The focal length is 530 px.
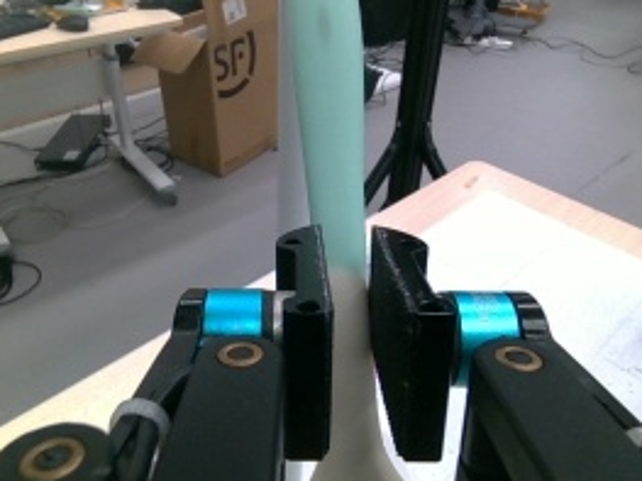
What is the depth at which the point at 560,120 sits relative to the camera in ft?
8.548

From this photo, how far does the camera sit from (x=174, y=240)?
5.749 ft

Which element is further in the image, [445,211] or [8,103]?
[8,103]

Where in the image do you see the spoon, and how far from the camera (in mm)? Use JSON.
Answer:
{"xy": [330, 137], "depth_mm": 117}

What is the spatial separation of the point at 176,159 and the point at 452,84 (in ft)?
5.304

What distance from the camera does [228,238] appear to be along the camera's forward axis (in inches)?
69.66

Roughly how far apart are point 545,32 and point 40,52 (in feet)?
11.290

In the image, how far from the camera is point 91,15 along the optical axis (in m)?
1.540

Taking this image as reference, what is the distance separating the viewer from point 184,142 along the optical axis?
2.119m

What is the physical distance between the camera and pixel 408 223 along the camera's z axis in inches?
30.21

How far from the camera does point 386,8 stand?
323.1cm

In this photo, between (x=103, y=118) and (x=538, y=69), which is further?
(x=538, y=69)

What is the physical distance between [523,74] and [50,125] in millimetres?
2555

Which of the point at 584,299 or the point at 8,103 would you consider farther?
the point at 8,103

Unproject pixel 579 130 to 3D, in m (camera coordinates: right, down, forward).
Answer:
(1.201, -0.511, 2.526)

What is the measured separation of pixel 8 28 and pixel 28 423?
4.297 ft

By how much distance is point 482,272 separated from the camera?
67.3 cm

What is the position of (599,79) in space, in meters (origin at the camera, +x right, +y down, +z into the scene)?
(1.557, -0.904, 3.047)
